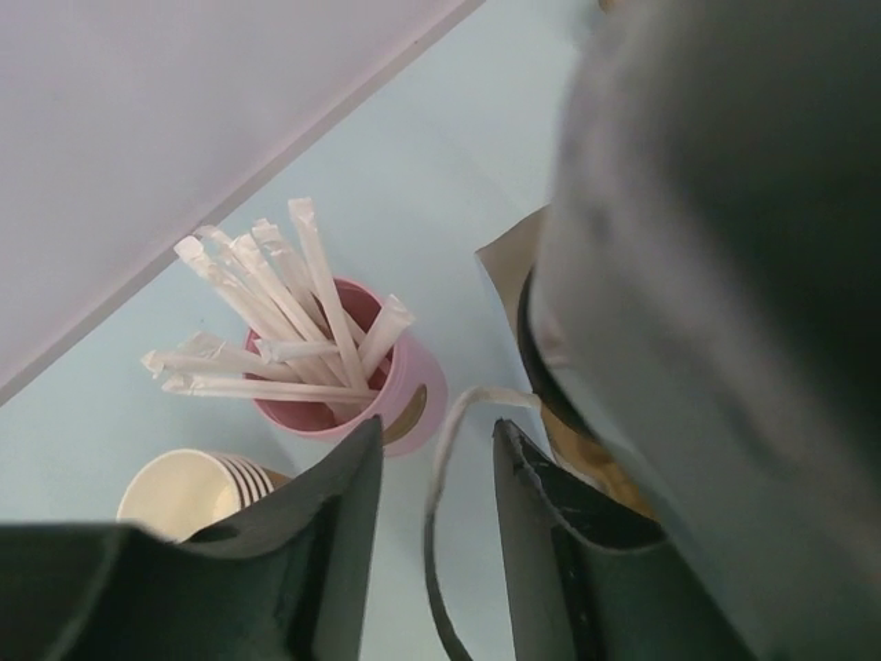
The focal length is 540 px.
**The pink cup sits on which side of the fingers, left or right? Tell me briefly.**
That's left.

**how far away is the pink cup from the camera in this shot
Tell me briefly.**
About 37.7cm from the camera.

